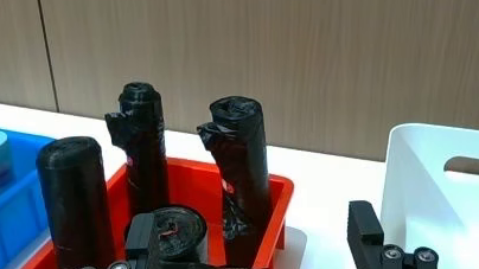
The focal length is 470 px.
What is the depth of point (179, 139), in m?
0.68
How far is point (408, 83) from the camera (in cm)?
56.7
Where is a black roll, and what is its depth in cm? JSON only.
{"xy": [71, 172], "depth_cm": 32.1}
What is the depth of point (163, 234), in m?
0.25
